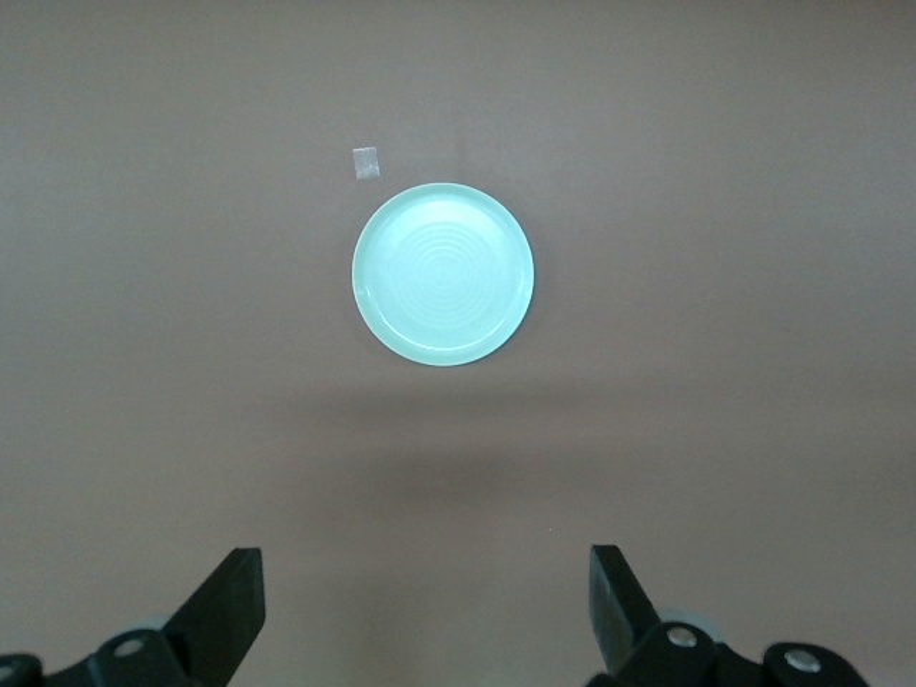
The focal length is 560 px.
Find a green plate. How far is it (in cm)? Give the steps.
Location: (444, 265)
Endpoints: (442, 183), (442, 365)
Span in the image = 365 - 183 = 182 px
Real span ~ 18.6 cm
Depth = focal length * real span / span in the image = 560 * 18.6 / 182 = 57.2 cm
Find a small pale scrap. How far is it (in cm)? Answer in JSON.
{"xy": [364, 156], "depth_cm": 55.9}
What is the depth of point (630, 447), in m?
0.605
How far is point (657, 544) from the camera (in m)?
0.623
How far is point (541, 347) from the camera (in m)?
0.589
